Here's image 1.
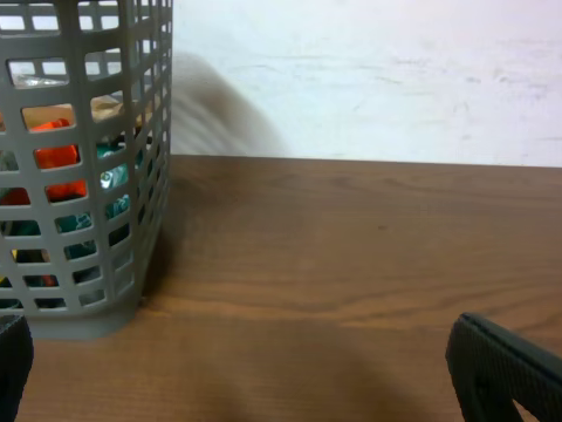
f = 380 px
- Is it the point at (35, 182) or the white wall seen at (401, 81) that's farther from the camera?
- The white wall seen at (401, 81)
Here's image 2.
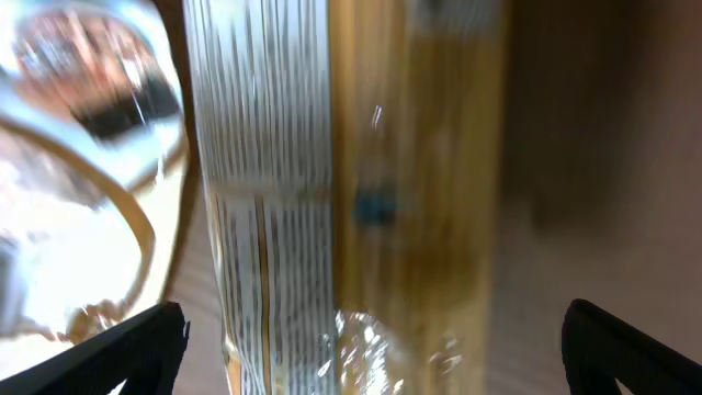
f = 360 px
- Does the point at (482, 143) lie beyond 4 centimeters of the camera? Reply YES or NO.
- YES
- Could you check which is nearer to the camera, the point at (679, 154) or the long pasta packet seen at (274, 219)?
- The long pasta packet seen at (274, 219)
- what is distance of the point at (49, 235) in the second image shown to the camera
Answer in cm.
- 11.7 centimeters
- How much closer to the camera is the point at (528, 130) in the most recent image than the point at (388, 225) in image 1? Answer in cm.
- 35.2 centimeters
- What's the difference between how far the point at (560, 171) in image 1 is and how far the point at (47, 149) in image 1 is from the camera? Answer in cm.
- 43.7 centimeters
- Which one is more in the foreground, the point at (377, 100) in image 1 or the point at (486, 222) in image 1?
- The point at (486, 222) in image 1
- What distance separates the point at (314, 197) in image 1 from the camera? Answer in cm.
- 52.0 centimeters
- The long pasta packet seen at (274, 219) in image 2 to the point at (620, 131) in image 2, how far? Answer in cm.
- 11.2 centimeters
